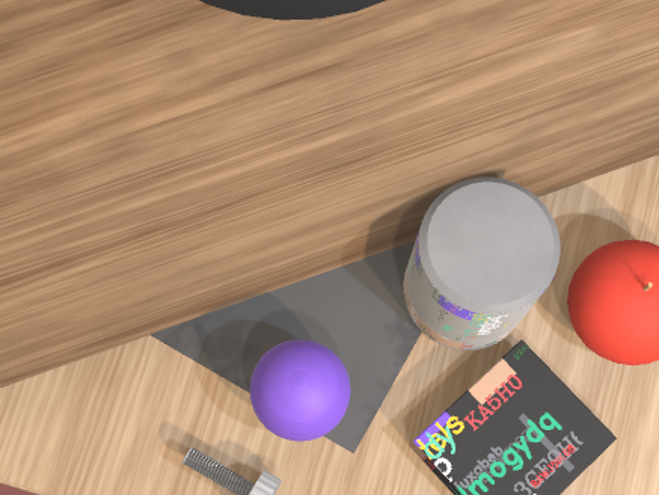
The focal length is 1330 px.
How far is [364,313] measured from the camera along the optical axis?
2.597ft

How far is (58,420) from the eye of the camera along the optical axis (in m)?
0.773

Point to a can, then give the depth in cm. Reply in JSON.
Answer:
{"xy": [480, 263], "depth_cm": 68.7}

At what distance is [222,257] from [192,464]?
0.451ft

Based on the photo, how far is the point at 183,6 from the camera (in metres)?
0.501

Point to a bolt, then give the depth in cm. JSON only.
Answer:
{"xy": [237, 485], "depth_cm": 74.8}

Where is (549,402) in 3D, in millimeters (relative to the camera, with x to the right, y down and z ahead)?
(124, 87, 756)

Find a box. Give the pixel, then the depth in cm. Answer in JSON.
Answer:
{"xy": [513, 442], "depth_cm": 74.9}

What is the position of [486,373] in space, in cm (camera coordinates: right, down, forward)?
(8.9, 7.2, 75.9)

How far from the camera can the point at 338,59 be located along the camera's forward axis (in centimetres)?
49.7

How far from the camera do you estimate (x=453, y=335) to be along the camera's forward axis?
0.751 meters

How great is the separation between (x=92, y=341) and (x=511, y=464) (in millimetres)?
245

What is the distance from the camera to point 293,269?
2.500 ft

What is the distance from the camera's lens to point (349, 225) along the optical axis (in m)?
0.714

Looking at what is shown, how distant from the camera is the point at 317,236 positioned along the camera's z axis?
71.1cm
